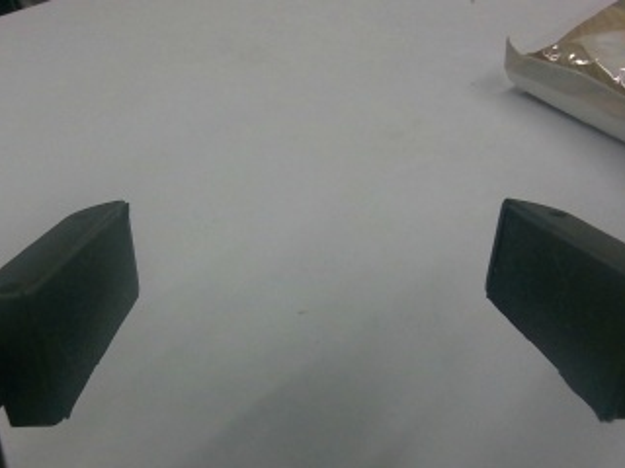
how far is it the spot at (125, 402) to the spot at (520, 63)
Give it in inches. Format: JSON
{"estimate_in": 9.0}

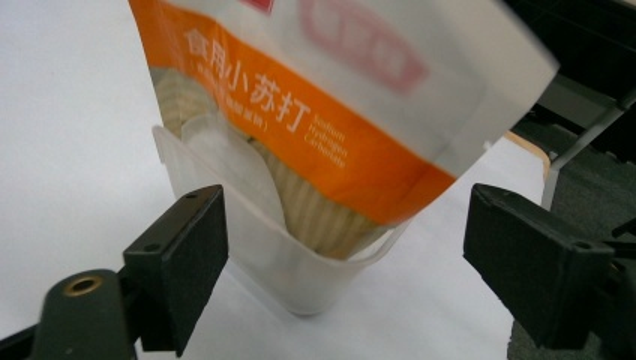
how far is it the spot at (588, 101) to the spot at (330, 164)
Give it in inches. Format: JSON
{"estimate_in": 72.6}

